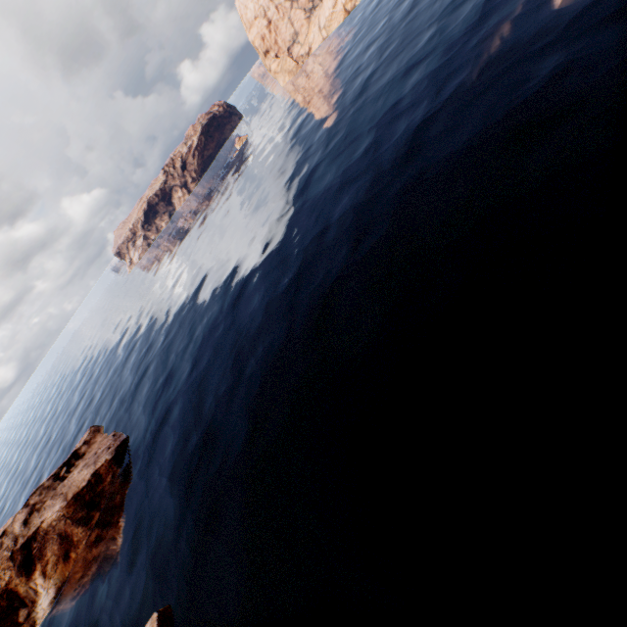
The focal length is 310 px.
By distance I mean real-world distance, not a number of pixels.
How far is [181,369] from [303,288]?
24630mm

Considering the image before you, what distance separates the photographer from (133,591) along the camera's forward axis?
27.6 metres

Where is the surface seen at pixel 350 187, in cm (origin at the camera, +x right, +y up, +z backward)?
(439, 1505, -3747)

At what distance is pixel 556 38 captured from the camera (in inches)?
995

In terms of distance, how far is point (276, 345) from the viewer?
31.4 m

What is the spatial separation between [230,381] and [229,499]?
12009mm

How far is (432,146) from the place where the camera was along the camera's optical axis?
29.9m

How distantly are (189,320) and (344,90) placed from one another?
51.5 meters

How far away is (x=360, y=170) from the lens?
37.8 metres

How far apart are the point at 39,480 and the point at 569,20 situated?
115 m

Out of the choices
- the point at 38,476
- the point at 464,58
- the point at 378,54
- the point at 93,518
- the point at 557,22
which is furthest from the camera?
the point at 38,476

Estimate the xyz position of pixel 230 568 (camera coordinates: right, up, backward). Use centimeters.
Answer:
(-566, -1745, -2144)

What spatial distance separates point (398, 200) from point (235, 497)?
29.1 m

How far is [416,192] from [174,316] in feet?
169

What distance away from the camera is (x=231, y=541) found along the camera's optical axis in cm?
2261

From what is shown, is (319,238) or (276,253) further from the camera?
(276,253)

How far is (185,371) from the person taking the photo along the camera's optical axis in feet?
146

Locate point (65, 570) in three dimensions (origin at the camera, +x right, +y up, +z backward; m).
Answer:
(-30.03, -31.09, -37.91)

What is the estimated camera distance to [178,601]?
23266mm

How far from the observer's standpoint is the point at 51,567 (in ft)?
124

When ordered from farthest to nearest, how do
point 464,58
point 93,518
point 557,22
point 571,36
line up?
1. point 93,518
2. point 464,58
3. point 557,22
4. point 571,36

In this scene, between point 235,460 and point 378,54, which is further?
point 378,54

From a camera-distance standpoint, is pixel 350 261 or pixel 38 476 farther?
pixel 38 476
